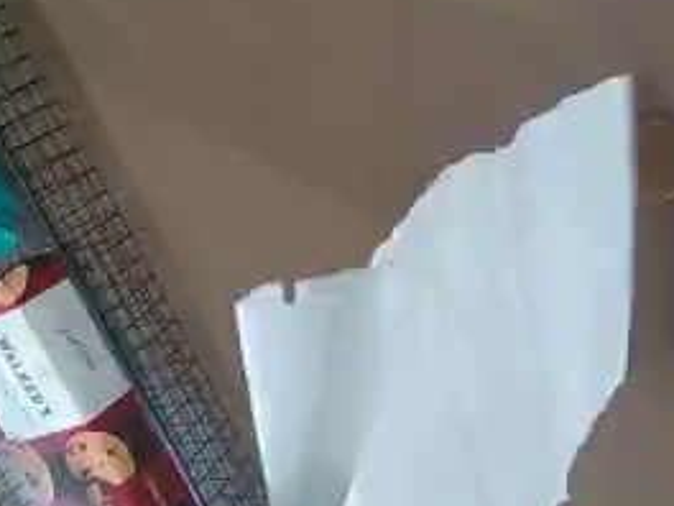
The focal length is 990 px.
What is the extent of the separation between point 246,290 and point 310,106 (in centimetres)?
11.5

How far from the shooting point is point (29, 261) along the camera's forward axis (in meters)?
0.541

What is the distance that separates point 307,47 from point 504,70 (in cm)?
9.0

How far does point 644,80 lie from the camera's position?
366mm

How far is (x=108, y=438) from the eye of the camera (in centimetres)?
54.9

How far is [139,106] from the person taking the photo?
496 mm

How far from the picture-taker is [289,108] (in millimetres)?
451

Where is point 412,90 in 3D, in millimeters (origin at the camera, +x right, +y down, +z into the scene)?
(32, -68, 416)

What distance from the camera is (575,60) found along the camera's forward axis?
0.376 m

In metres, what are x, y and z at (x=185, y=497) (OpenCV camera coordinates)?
(-0.088, 0.142, 0.576)

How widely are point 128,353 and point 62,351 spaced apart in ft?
0.139

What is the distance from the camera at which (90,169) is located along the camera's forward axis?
53.1 centimetres

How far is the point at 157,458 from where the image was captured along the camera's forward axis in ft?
1.855

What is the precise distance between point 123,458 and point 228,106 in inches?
8.39

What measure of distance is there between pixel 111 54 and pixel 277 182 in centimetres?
10.6

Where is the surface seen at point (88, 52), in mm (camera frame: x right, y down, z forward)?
(-124, -100, 497)

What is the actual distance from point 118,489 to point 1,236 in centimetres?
15.4

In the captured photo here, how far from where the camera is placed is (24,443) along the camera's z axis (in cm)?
57.7
